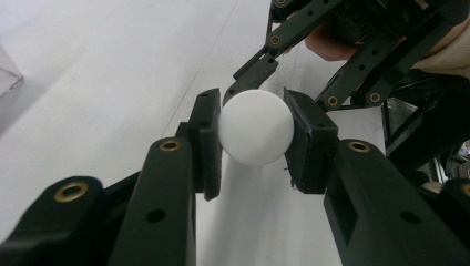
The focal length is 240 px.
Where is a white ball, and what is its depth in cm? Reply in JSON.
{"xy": [255, 119], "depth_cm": 9.0}
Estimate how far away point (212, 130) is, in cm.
8.0
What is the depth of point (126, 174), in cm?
16.8
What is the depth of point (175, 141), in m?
0.078
